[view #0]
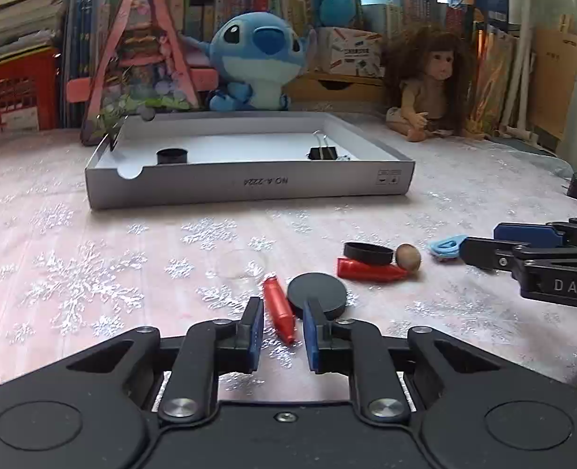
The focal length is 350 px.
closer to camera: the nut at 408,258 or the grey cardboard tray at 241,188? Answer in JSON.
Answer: {"result": "nut"}
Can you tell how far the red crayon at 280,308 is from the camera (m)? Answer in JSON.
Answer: {"result_m": 0.176}
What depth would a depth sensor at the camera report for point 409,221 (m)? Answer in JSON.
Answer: {"result_m": 0.302}
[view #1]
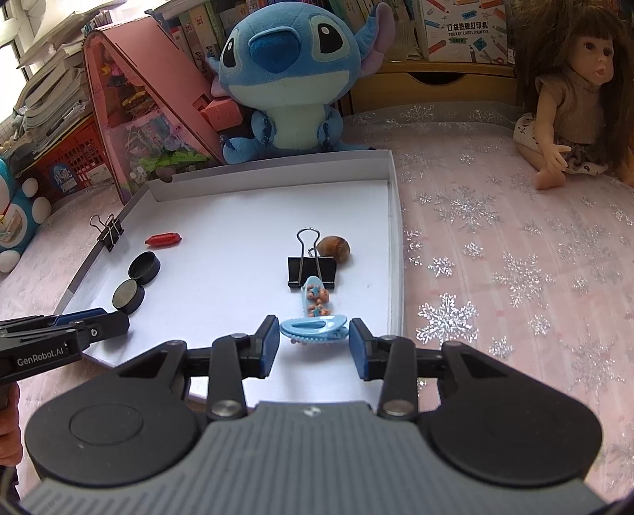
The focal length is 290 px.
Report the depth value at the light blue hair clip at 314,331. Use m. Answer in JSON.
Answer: {"result_m": 0.149}
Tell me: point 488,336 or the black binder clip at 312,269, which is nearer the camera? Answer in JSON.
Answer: {"result": "point 488,336"}
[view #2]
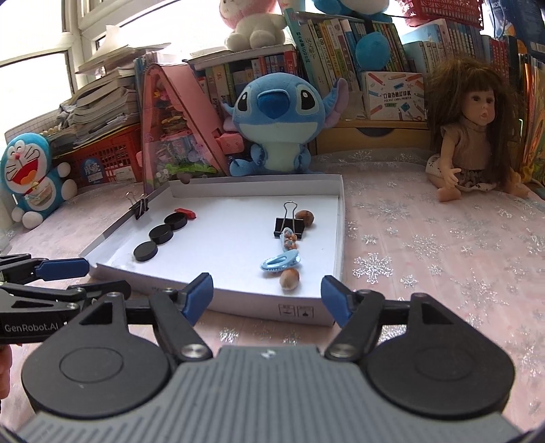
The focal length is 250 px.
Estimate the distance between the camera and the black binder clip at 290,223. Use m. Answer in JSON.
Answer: {"result_m": 0.301}
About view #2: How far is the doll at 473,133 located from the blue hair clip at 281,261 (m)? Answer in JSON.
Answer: {"result_m": 0.382}
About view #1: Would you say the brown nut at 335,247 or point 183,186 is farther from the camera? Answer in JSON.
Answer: {"result": "point 183,186"}
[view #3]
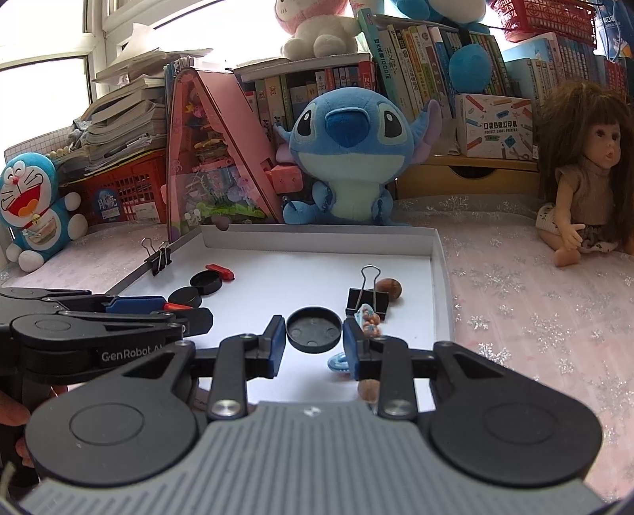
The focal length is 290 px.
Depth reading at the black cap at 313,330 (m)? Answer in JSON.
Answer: {"result_m": 0.157}
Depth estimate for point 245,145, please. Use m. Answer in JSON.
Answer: {"result_m": 0.354}
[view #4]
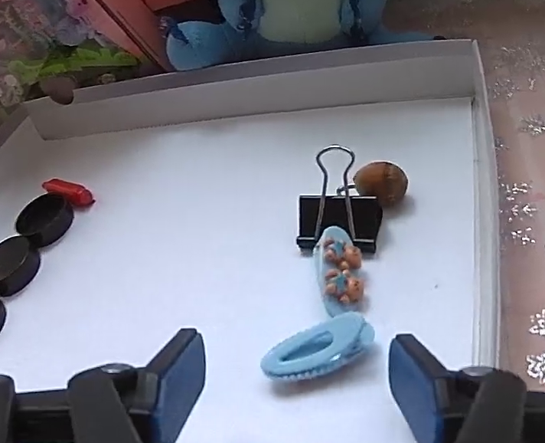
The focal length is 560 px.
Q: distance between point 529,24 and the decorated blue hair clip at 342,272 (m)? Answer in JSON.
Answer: {"result_m": 0.224}
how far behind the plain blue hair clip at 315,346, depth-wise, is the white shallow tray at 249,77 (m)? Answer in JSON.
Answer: {"result_m": 0.119}
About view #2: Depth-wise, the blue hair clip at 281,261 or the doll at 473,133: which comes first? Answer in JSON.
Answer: {"result": "blue hair clip"}
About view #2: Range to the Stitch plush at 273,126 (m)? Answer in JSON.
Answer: {"result_m": 0.363}
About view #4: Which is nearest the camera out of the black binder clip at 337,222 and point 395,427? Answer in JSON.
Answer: {"result": "point 395,427"}
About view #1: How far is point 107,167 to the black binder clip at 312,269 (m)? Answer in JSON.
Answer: {"result_m": 0.460}
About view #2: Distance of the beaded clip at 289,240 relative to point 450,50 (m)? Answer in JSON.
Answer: {"result_m": 0.506}
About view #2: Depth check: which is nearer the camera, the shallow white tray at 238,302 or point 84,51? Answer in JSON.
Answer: {"result": "shallow white tray at 238,302"}
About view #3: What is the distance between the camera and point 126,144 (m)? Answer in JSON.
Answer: {"result_m": 0.433}
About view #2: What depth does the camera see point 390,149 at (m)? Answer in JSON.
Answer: {"result_m": 0.435}
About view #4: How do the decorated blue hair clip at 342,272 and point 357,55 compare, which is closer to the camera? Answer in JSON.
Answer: {"result": "decorated blue hair clip at 342,272"}
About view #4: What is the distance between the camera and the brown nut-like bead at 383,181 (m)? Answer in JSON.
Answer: {"result_m": 0.235}
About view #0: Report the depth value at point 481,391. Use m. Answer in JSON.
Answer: {"result_m": 0.061}
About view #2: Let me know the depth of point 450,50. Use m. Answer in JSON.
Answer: {"result_m": 0.331}
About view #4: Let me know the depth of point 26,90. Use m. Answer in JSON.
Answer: {"result_m": 0.378}
